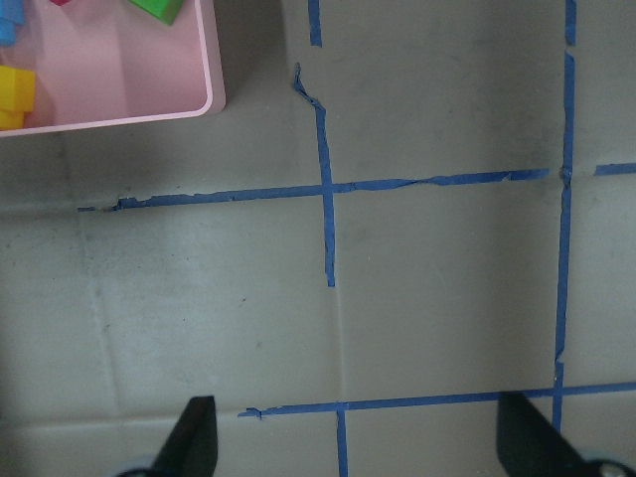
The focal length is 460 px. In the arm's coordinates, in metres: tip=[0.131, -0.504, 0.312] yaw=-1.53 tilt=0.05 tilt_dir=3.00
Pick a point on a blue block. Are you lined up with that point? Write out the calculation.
Blue block: pixel (7, 27)
Going straight down, the gripper lands at: (335, 253)
Error right in the picture ≈ -0.287 m
Error up in the picture ≈ 0.213 m
Picture right, in the arm's axes = (cos(yaw), sin(yaw)) = (cos(-1.53), sin(-1.53)) = (0.041, -0.999)
Picture up, in the arm's axes = (-sin(yaw), cos(yaw)) = (0.999, 0.041)
Move = error right × picture right + error up × picture up = -0.287 × (0.041, -0.999) + 0.213 × (0.999, 0.041) = (0.201, 0.295) m
New position = tip + move = (0.131, -0.504) + (0.201, 0.295) = (0.332, -0.209) m
Distance to move = √(0.201² + 0.295²) = 0.357 m
Lined up (within 0.02 m)? 0.357 ≥ 0.02, so no
